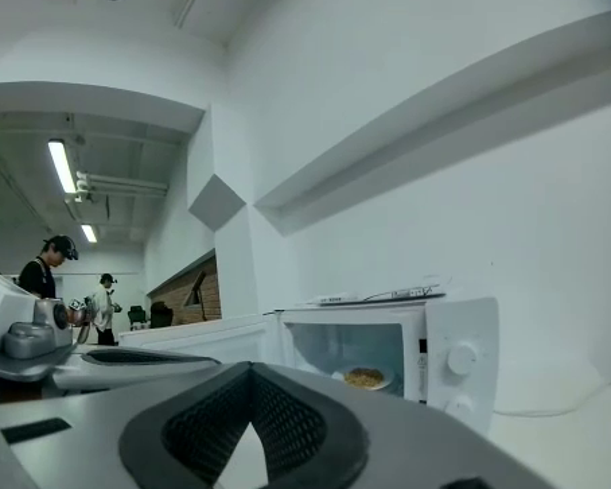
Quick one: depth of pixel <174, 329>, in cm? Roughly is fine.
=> About 30 cm.
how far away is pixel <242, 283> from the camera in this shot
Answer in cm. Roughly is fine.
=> About 90 cm.
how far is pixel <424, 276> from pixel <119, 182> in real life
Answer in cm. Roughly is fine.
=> About 350 cm.
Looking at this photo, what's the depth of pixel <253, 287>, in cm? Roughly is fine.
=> About 84 cm.
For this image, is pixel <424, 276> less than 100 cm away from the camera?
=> Yes.
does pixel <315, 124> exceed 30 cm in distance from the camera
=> Yes.
